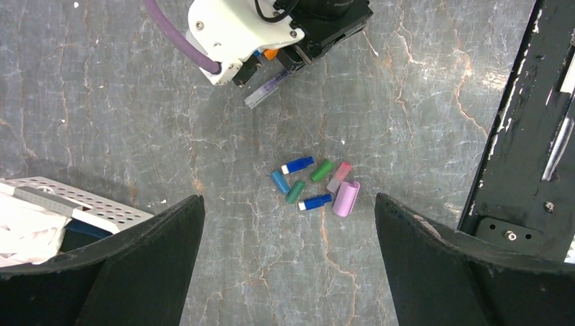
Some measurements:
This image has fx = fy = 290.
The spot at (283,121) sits 36.9 cm from the camera.
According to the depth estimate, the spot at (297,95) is 36.3 cm from the camera.
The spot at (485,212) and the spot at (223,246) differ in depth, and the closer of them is the spot at (485,212).
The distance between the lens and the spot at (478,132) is 33.8 cm.
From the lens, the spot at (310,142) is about 36.7 cm away.
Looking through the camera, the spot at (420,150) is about 35.0 cm away.
